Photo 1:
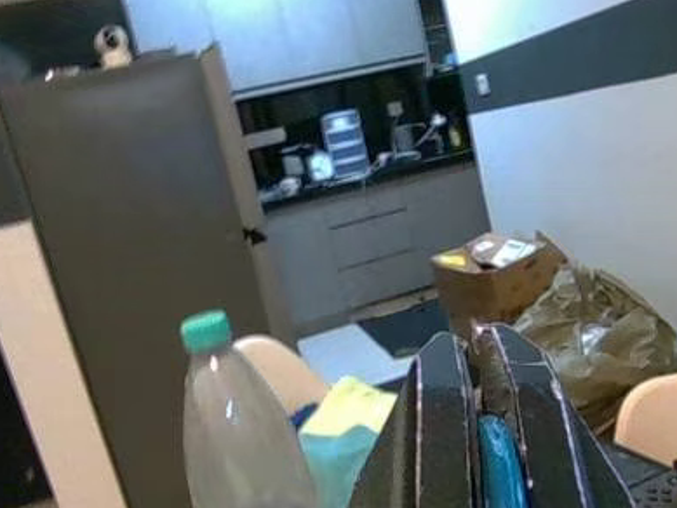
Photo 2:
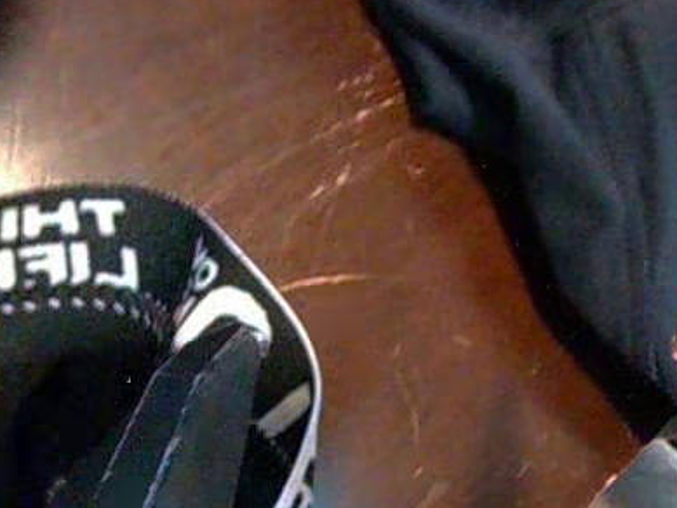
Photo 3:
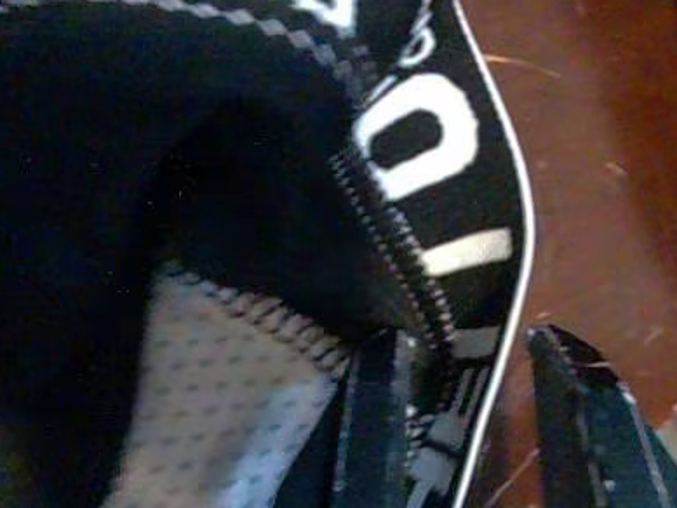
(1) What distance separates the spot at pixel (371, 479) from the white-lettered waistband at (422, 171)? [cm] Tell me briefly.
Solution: 5 centimetres or so.
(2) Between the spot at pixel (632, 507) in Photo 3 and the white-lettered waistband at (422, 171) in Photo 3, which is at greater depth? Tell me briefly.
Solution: Farther: the white-lettered waistband at (422, 171) in Photo 3
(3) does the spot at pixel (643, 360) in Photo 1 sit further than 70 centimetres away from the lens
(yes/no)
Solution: yes
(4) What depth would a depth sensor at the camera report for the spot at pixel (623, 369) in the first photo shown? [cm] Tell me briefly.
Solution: I'd estimate 154 centimetres.
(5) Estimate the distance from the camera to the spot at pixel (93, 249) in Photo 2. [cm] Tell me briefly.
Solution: 13 centimetres from the camera.
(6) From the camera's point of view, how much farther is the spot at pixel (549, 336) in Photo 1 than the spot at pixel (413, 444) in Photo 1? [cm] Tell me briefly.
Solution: Something like 166 centimetres.
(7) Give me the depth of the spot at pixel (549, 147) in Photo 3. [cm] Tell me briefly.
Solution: Roughly 14 centimetres.
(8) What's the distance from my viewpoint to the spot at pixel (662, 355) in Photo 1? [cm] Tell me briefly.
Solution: The depth is 158 centimetres.
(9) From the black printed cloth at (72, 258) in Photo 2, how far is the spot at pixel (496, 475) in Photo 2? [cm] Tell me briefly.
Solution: Close to 12 centimetres.
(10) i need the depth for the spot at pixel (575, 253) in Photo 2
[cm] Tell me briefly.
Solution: About 16 centimetres.
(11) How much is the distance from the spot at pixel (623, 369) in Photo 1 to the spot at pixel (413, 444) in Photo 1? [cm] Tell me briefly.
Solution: About 161 centimetres.
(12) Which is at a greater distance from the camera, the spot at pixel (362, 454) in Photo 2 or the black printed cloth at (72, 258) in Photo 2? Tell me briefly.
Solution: It would be the spot at pixel (362, 454) in Photo 2.
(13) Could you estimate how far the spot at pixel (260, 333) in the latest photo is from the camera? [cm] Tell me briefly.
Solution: Roughly 11 centimetres from the viewpoint.
